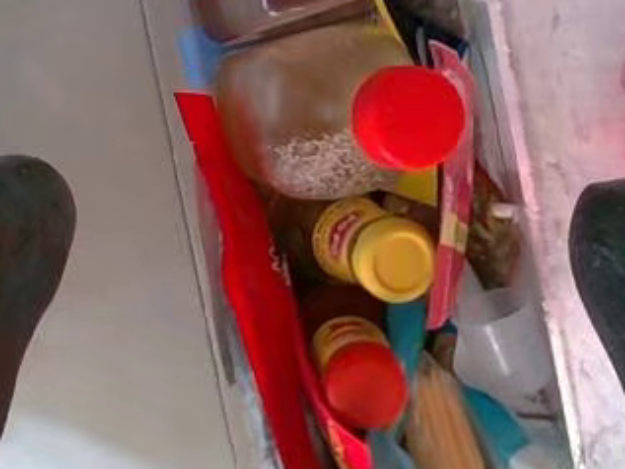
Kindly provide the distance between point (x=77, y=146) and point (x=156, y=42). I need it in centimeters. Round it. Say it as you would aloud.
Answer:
ten centimetres
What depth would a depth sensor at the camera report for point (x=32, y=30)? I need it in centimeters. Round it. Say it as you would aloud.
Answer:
fifty-nine centimetres
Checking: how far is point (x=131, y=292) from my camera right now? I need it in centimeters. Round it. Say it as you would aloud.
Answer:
sixty-four centimetres
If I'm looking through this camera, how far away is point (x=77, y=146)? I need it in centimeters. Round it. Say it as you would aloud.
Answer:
sixty-one centimetres
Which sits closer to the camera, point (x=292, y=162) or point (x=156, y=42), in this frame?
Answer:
point (x=292, y=162)
